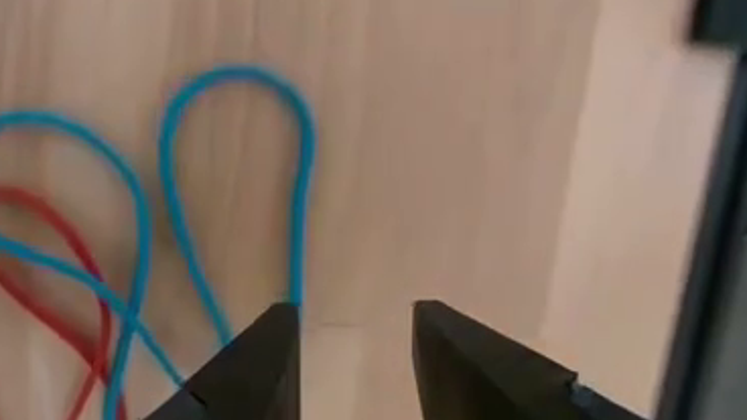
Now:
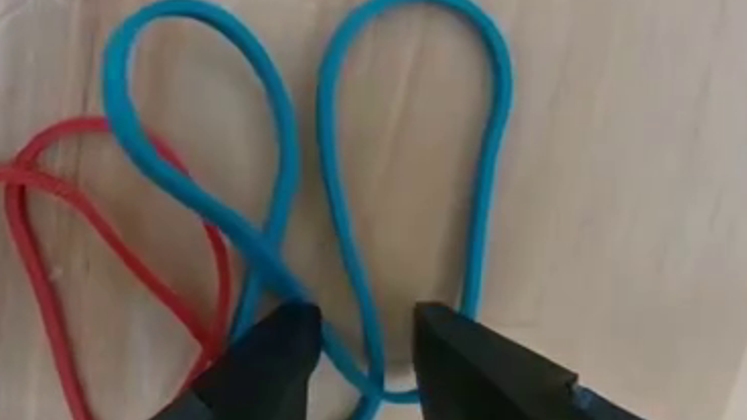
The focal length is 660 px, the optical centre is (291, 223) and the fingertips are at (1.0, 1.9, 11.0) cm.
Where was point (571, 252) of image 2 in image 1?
[378, 267]
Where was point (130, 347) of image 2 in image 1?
[31, 375]
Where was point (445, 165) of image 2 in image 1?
[271, 204]
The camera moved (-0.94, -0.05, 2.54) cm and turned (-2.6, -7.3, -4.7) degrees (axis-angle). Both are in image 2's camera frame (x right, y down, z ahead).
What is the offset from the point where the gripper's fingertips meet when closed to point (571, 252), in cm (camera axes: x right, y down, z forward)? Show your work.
In image 1: (378, 267)
Lens distortion: small
Corrected for the turn = (378, 267) rotated by (2.6, 7.3, 4.7) degrees = (462, 248)
Parallax in x = 462 - 571 = -109 px
Pixels from centre = 462 - 291 = 171 px
Depth = (focal length · move right - pixels from centre · move ahead) / parallax = (660 · (-0.94) - 171 · 2.54) / (-109) = (-620.4 - 434.34) / (-109) = -1054.74 / (-109) = 9.7 cm
Right of the camera = (x - centre x) · depth / focal length = (571 - 291) · 9.7 / 660 = 4.1 cm
Down from the camera = (y - centre y) · depth / focal length = (252 - 223) · 9.7 / 660 = 0.4 cm
From the fingertips = (right, down, depth) - fingertips = (4.1, 0.4, 9.7) - (1.0, 1.9, 11.0) = (3.1, -1.5, -1.3) cm
Between the fingers? no
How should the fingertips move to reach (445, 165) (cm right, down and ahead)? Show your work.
In image 1: (271, 204)
Lens distortion: small
Corrected for the turn = (271, 204) rotated by (2.6, 7.3, 4.7) degrees = (358, 176)
Parallax in x = 358 - 445 = -87 px
Pixels from centre = 358 - 291 = 67 px
Depth = (focal length · move right - pixels from centre · move ahead) / parallax = (660 · (-0.94) - 67 · 2.54) / (-87) = (-620.4 - 170.18) / (-87) = -790.58 / (-87) = 9.1 cm
Right of the camera = (x - centre x) · depth / focal length = (445 - 291) · 9.1 / 660 = 2.1 cm
Down from the camera = (y - centre y) · depth / focal length = (165 - 223) · 9.1 / 660 = -0.8 cm
From the fingertips = (right, down, depth) - fingertips = (2.1, -0.8, 9.1) - (1.0, 1.9, 11.0) = (1.1, -2.7, -1.9) cm
Between the fingers? no
